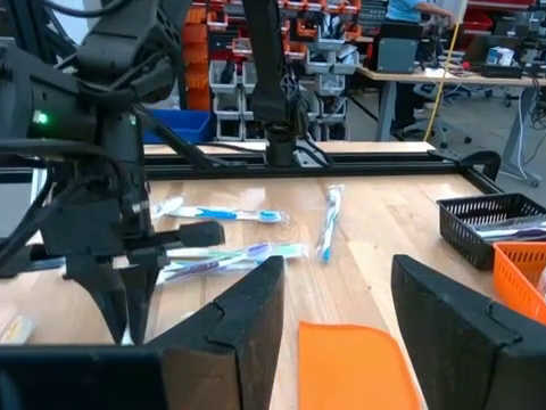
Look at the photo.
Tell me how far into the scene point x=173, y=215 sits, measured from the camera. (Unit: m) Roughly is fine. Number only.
0.55
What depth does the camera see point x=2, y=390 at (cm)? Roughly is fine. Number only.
4
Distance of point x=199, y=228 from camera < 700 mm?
yes
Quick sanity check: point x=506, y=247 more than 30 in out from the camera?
no
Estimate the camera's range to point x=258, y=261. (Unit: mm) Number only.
450
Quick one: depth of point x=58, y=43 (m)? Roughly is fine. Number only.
0.54
